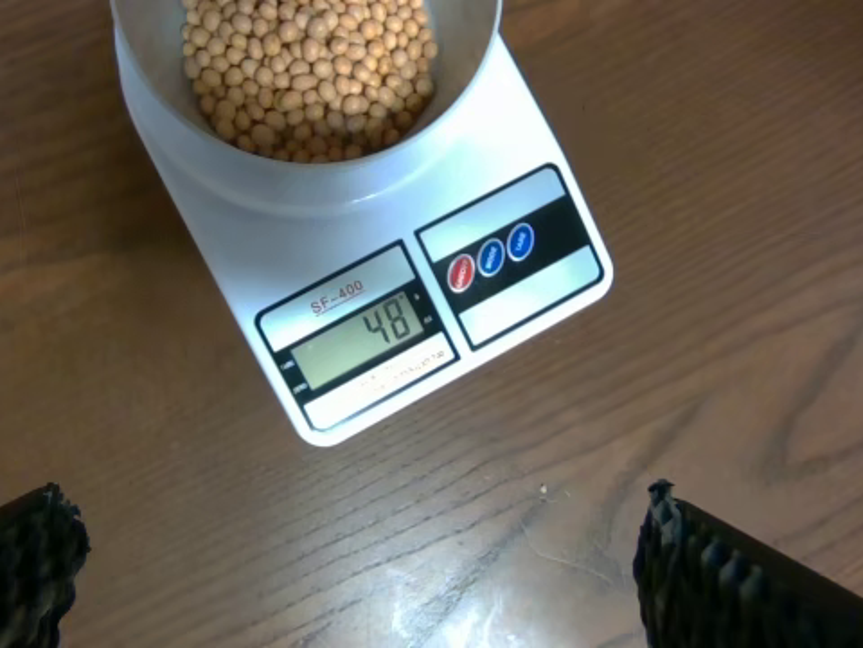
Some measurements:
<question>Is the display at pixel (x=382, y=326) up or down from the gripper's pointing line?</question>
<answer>down</answer>
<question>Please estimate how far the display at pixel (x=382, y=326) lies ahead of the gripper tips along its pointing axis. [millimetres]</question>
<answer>about 143mm</answer>
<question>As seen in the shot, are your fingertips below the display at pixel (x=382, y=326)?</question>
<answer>yes</answer>
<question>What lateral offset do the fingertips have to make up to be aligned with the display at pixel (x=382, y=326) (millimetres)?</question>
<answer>8mm to the right</answer>
